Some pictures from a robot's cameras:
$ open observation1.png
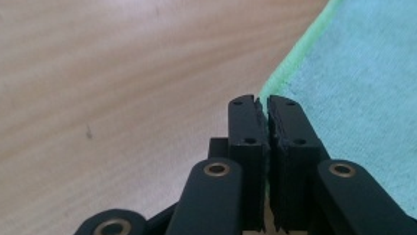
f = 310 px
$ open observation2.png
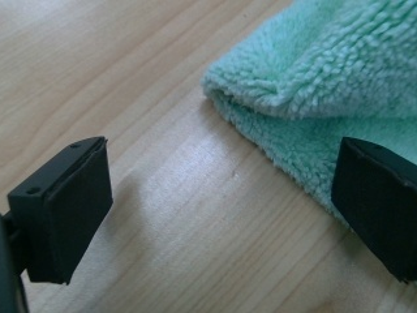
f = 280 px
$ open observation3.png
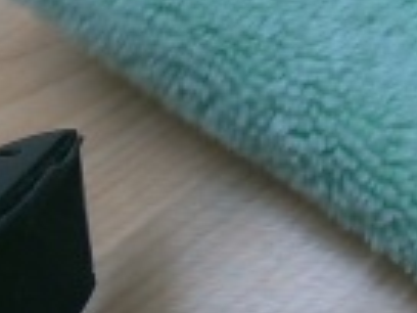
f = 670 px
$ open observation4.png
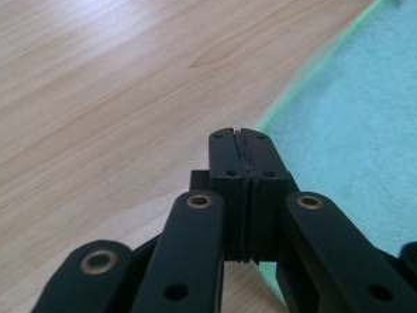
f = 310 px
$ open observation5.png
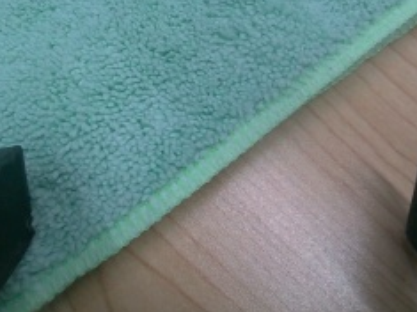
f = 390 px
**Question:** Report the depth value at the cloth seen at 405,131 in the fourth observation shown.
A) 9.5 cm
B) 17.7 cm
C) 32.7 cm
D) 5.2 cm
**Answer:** B) 17.7 cm

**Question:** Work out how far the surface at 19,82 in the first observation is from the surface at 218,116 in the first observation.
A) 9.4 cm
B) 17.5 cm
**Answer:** A) 9.4 cm

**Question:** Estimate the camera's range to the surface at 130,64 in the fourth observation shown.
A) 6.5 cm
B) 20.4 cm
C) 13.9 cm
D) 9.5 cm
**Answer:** B) 20.4 cm

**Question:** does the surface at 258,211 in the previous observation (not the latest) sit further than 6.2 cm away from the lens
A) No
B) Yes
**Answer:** B) Yes

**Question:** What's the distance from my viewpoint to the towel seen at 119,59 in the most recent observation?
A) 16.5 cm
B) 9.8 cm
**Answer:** B) 9.8 cm

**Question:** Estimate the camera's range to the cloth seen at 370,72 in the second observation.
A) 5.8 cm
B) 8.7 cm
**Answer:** B) 8.7 cm

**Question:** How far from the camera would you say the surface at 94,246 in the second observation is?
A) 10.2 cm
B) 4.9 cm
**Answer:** A) 10.2 cm

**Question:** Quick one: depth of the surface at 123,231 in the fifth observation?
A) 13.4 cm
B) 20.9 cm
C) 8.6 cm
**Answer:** C) 8.6 cm

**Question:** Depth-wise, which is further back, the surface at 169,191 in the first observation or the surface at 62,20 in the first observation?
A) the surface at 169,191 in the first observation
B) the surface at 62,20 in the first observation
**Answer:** B) the surface at 62,20 in the first observation

